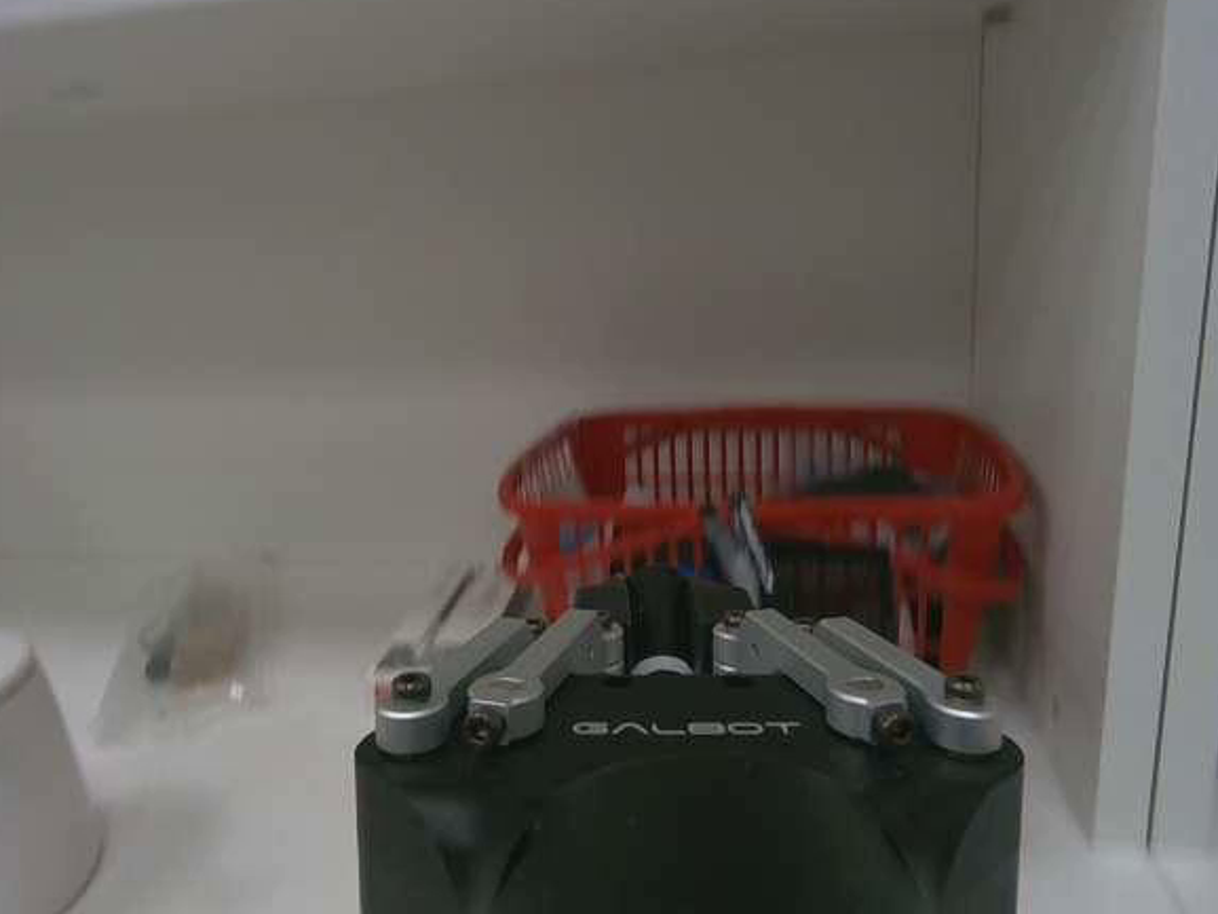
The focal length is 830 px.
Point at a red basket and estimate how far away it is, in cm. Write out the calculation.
Pixel: (611, 528)
Endpoints: (503, 479), (1018, 550)
Span in the image = sqrt((1018 - 503)**2 + (550 - 479)**2) = 520 px
Real span ~ 24.8 cm
Distance = focal length * real span / span in the image = 830 * 24.8 / 520 = 39.6 cm
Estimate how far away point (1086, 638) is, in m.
0.30
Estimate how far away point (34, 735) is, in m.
0.30
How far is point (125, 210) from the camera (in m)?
0.57
